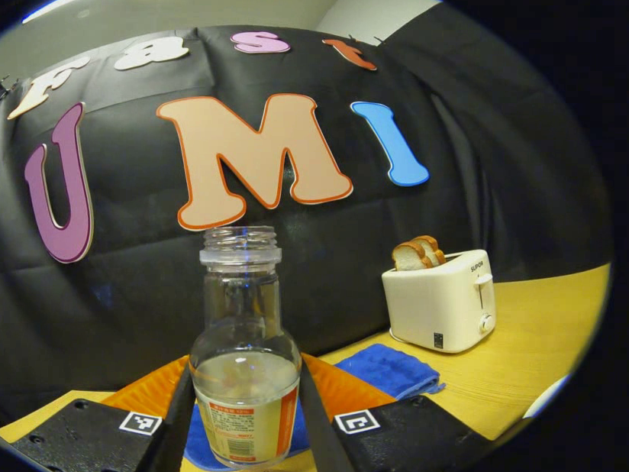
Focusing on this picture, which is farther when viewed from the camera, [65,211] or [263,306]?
[65,211]

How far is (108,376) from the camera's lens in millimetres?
263

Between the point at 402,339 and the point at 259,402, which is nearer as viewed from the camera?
the point at 259,402

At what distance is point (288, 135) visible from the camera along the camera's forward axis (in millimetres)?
450

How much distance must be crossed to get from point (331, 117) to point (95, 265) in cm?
60.1

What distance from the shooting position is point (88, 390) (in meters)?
0.237

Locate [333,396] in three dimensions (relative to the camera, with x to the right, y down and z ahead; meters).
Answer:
(0.015, 0.080, 0.088)

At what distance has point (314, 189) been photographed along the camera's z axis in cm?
45.1

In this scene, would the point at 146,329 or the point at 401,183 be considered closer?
the point at 146,329

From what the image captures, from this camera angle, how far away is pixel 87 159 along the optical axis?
0.287 meters

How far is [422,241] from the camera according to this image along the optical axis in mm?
398

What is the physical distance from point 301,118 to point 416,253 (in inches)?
14.83

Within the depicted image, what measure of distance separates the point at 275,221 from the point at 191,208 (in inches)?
5.69

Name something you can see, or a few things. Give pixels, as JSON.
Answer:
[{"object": "uncapped clear water bottle", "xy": [246, 366]}]

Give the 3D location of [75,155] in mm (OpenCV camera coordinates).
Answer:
(-329, -147, 207)

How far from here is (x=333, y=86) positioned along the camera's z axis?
21.53 inches

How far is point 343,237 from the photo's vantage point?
463 millimetres

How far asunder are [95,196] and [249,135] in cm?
31.1
